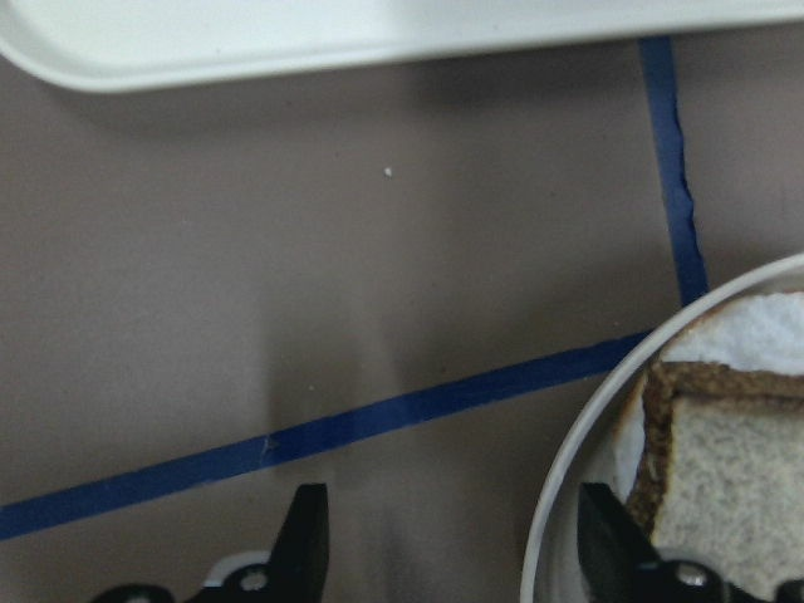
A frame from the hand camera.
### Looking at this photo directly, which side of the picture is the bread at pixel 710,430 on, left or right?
Right.

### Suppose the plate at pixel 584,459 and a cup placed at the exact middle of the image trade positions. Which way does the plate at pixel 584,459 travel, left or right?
Left.

